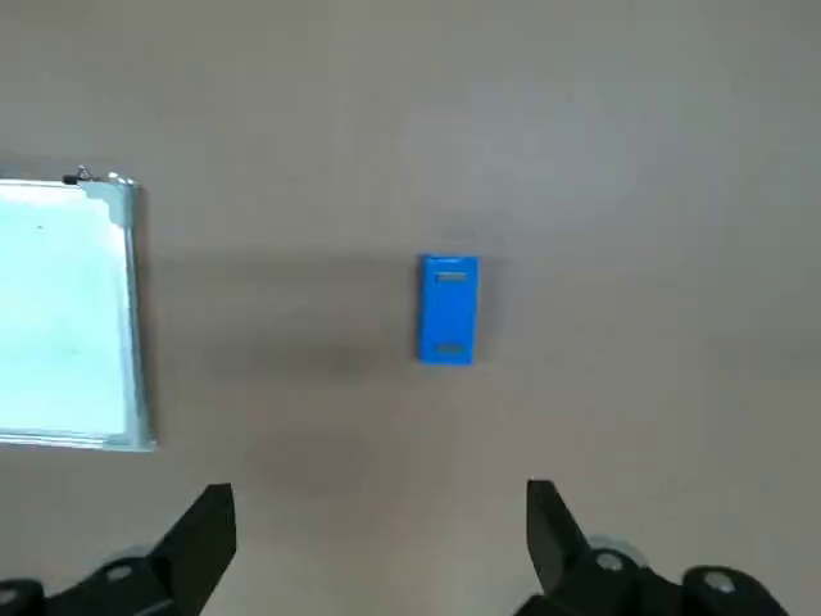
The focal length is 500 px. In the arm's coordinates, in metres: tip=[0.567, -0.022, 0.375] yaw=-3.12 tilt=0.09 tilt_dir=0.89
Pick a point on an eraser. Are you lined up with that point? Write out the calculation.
Eraser: pixel (448, 309)
Going straight down, the gripper lands at: (423, 304)
Gap right in the image: about 0.025 m
Gap up in the image: about -0.006 m
Image right, in the arm's axes = (cos(yaw), sin(yaw)) = (cos(-3.12), sin(-3.12)) = (-1.000, -0.022)
Image up, in the arm's axes = (-sin(yaw), cos(yaw)) = (0.022, -1.000)
Move = gap right * image right + gap up * image up = 0.025 * (-1.000, -0.022) + (-0.006) * (0.022, -1.000) = (-0.025, 0.005) m
Target = tip + move = (0.567, -0.022) + (-0.025, 0.005) = (0.542, -0.017) m
Distance to move = sqrt((-0.025)^2 + 0.005^2) = 0.025 m
Lined up (within 0.02 m)? 0.025 >= 0.02, so no
